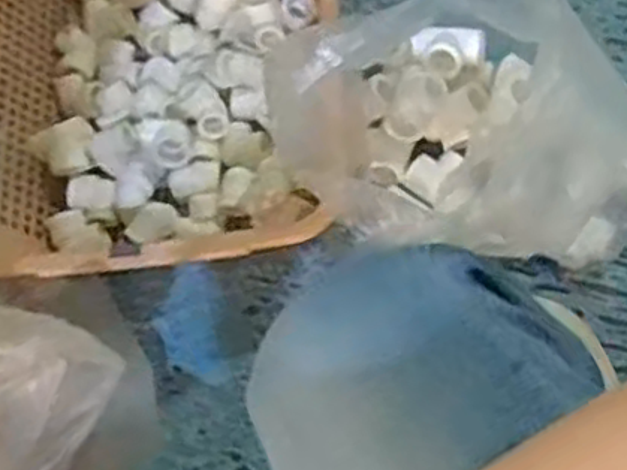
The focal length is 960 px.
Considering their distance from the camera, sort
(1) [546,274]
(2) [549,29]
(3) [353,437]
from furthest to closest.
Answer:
1. (1) [546,274]
2. (2) [549,29]
3. (3) [353,437]

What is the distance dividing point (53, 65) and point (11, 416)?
38.3cm

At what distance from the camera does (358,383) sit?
0.378 meters

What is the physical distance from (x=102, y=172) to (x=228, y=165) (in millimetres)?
120

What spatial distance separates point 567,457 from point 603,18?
2.402 ft

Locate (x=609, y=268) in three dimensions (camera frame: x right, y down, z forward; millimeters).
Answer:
(261, 30, 827)

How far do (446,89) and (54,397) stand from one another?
0.410 meters

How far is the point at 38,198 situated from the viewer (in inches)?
37.01

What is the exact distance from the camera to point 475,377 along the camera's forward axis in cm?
38.1

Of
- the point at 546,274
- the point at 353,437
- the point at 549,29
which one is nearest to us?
the point at 353,437

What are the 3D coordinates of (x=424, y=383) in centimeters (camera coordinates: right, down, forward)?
(4.4, 5.8, 37.9)

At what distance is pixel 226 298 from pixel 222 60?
0.725 ft

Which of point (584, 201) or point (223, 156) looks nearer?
point (584, 201)

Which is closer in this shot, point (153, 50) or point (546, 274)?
point (546, 274)

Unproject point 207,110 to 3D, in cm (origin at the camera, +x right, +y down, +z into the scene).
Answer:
(-9.7, -11.7, 91.7)

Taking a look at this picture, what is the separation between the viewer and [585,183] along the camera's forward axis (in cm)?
80.5

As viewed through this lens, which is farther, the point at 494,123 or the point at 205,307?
the point at 205,307

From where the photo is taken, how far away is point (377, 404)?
37.5 centimetres

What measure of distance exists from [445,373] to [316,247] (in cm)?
51.7

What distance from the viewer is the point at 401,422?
0.373 meters

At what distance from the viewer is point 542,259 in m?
0.846

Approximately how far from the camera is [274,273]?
2.943 feet

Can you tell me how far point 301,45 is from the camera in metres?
0.663
